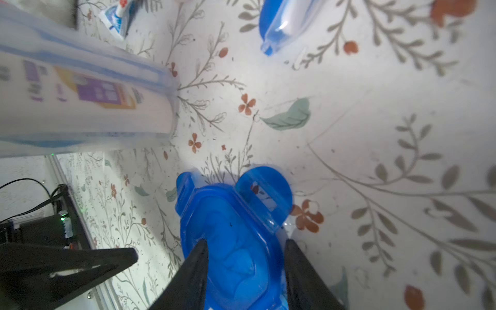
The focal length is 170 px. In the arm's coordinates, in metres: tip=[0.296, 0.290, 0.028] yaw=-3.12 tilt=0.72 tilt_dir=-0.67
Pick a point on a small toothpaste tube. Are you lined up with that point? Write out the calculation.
Small toothpaste tube: pixel (114, 16)
Where the gripper would land if it went straight down: (251, 246)
Offset right in the image ≈ -0.153 m
Offset up in the image ≈ 0.171 m
Image right, in the arm's axes = (cos(yaw), sin(yaw)) = (cos(-3.12), sin(-3.12)) = (-1.000, -0.022)
Image up, in the arm's axes = (-sin(yaw), cos(yaw)) = (0.022, -1.000)
Move = offset right × image right + offset up × image up = -0.153 × (-1.000, -0.022) + 0.171 × (0.022, -1.000) = (0.157, -0.168) m
New position = tip + move = (0.296, 0.290) + (0.157, -0.168) = (0.453, 0.122) m
Length of the move = √(0.157² + (-0.168)²) = 0.230 m
Lined up (within 0.02 m)? 0.230 ≥ 0.02, so no
